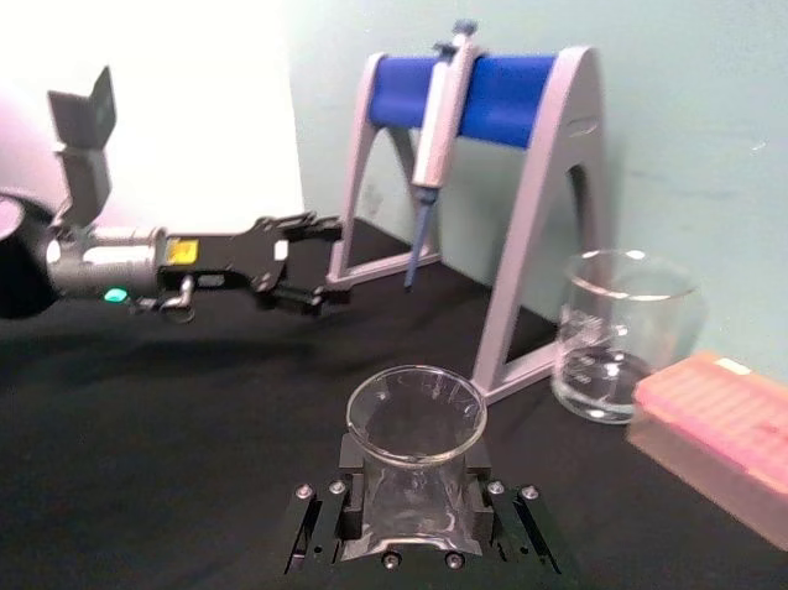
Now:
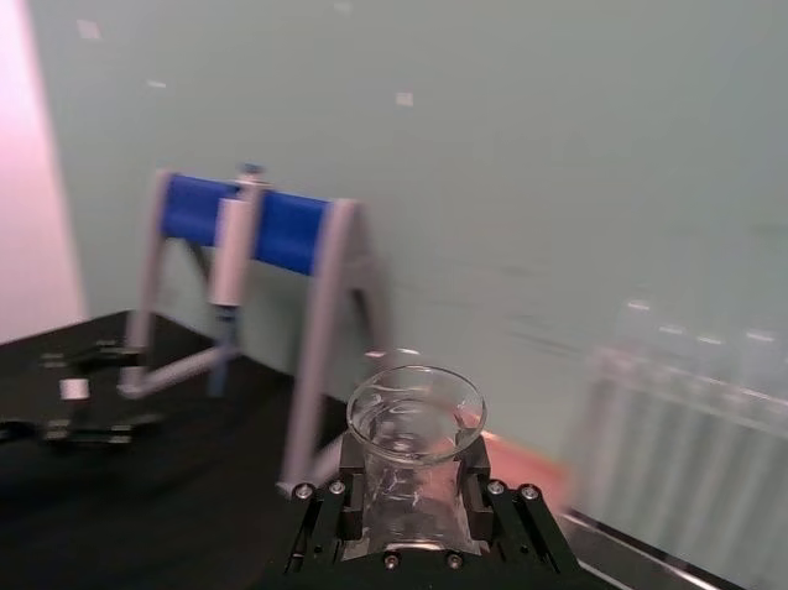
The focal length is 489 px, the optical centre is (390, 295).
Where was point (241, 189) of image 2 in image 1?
[451, 52]
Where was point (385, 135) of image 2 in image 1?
out of view
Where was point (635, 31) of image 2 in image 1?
out of view
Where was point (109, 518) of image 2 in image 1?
[304, 382]
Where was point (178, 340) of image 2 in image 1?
[378, 242]
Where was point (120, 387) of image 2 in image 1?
[326, 276]
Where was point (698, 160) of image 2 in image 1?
out of view
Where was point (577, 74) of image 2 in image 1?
out of view
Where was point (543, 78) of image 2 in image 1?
out of view
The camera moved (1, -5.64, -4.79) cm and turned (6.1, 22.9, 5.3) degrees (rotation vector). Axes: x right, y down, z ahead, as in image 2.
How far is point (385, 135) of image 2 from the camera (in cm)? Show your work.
Same point in image 1: out of view, so can't triangulate
Estimated depth ≈ 47.7 cm
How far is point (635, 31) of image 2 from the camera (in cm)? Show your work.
Same point in image 1: out of view, so can't triangulate
Estimated depth ≈ 33.2 cm
